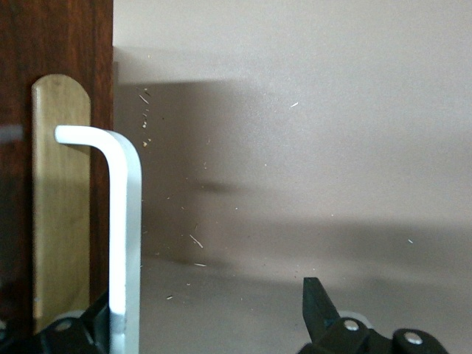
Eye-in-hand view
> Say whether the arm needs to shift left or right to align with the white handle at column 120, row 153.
Left.
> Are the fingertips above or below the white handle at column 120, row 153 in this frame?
Below.
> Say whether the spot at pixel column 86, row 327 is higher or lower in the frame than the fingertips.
Lower.
